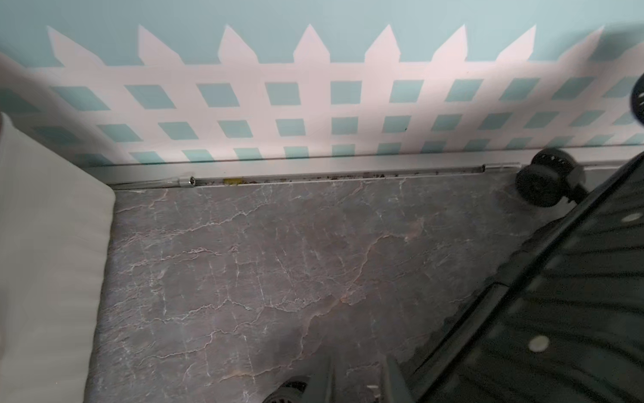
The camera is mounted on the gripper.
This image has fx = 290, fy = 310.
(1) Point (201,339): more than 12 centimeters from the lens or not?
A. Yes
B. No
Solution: A. Yes
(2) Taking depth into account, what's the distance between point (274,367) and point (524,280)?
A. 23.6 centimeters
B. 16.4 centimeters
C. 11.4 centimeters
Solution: A. 23.6 centimeters
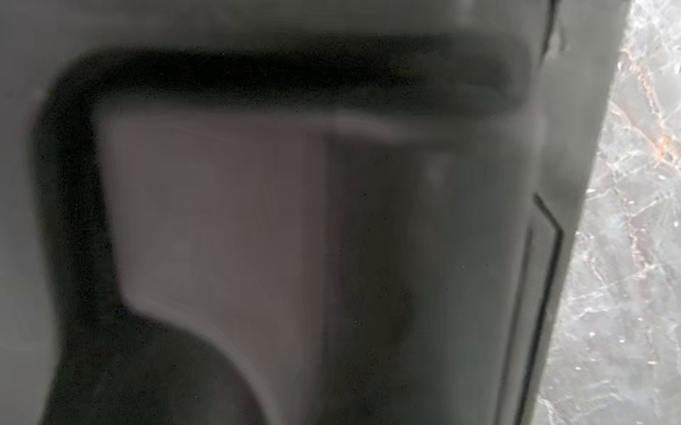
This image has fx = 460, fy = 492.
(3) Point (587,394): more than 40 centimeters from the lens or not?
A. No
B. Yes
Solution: A. No
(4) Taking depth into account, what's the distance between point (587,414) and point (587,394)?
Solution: 1.3 centimeters.
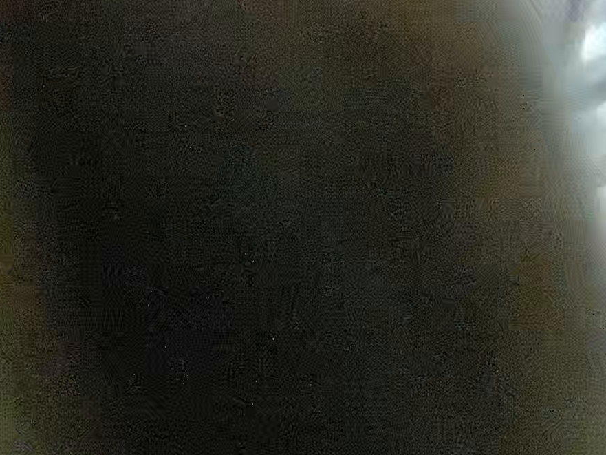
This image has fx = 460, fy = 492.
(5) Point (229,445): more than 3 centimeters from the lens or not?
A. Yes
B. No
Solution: A. Yes
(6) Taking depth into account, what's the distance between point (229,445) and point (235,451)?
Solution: 0.1 centimeters.
